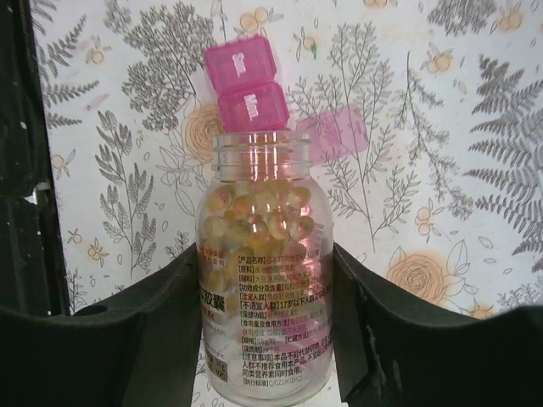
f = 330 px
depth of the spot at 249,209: 10.7 centimeters
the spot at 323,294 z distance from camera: 11.4 centimeters
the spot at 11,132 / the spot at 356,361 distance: 24.9 centimeters
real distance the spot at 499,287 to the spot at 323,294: 18.8 centimeters
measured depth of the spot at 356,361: 9.7 centimeters
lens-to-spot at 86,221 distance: 21.8 centimeters
